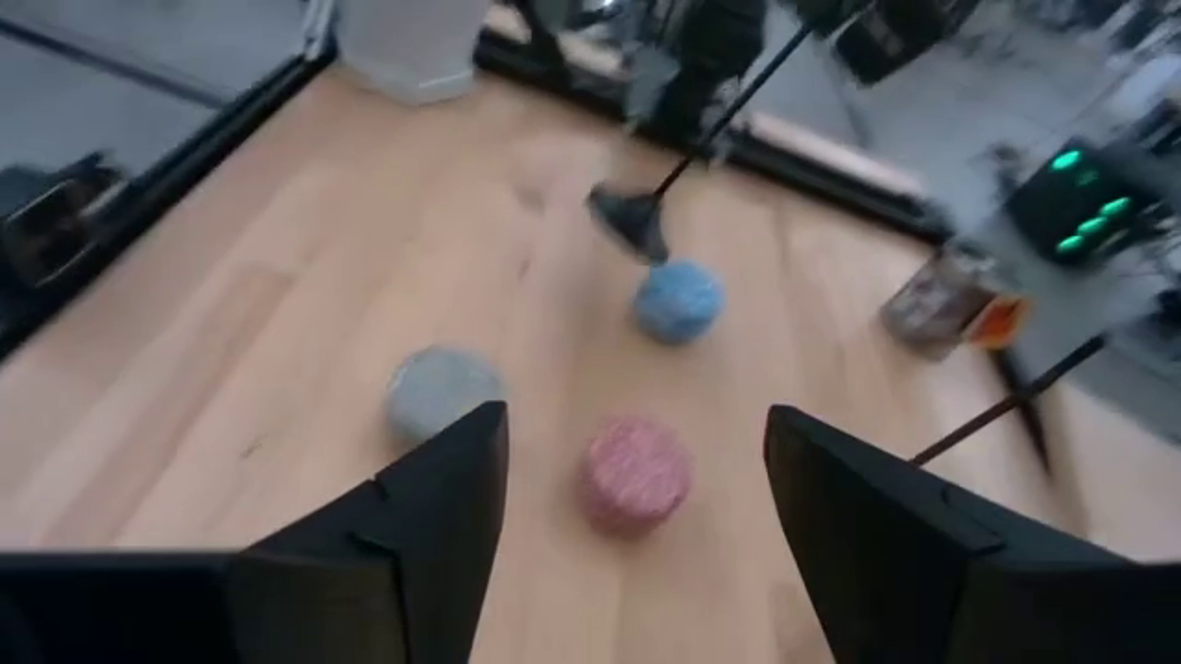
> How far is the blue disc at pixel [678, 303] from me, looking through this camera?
About 43.9 cm.
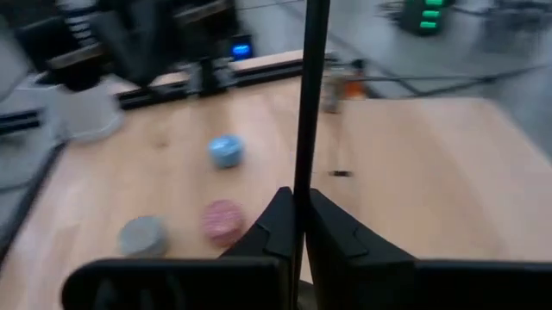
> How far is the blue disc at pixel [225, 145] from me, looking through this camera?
About 51.9 cm.
